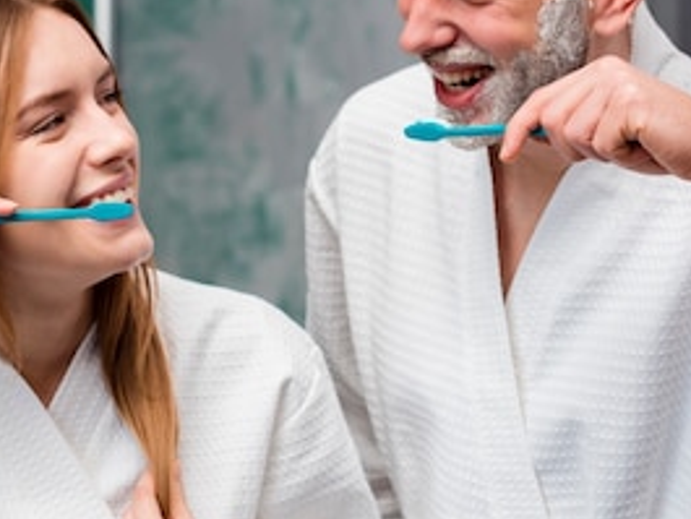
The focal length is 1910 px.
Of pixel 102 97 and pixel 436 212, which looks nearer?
pixel 102 97

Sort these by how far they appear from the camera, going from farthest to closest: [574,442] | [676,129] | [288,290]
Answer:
1. [288,290]
2. [574,442]
3. [676,129]

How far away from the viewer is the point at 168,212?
406 cm

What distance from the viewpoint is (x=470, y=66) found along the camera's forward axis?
1.48m

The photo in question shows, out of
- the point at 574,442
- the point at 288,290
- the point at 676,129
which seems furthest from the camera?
the point at 288,290

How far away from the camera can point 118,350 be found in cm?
141

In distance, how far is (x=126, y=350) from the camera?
1.41 m

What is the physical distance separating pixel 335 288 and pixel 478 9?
35cm

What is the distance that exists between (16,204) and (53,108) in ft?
0.25

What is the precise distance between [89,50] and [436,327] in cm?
41

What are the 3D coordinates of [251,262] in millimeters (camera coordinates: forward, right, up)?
(3992, -197, -5)

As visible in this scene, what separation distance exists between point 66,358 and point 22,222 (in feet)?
0.49

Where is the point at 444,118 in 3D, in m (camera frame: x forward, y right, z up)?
(1.52, 0.08, 0.11)

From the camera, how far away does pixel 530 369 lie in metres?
1.56

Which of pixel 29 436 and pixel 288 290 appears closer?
pixel 29 436

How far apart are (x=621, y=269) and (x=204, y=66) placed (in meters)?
2.55

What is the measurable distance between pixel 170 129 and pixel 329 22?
0.44 meters

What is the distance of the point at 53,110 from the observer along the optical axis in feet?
4.40

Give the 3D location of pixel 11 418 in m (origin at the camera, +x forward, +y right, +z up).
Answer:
(1.38, -0.24, -0.12)

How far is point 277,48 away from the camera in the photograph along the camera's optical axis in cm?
392

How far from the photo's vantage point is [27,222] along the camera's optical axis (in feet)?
4.36

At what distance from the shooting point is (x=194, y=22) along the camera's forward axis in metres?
4.00

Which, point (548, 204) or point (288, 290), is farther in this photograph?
point (288, 290)
